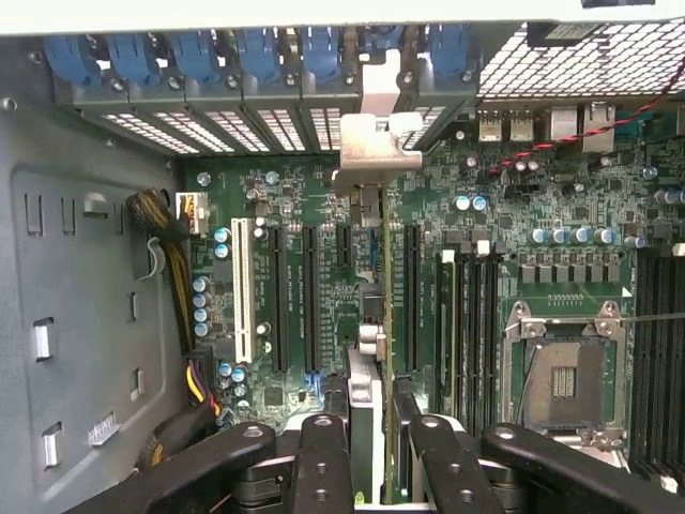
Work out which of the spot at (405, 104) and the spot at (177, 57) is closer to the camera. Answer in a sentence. In the depth comparison of the spot at (405, 104) and the spot at (177, 57), the closer one is the spot at (177, 57).
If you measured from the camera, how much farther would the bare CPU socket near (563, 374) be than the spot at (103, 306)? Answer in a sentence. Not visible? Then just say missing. From the viewpoint, the bare CPU socket near (563, 374) is farther than the spot at (103, 306) by approximately 8.1cm.
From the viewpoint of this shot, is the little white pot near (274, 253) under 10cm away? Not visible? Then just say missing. missing
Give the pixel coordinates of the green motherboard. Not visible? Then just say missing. (321, 277)
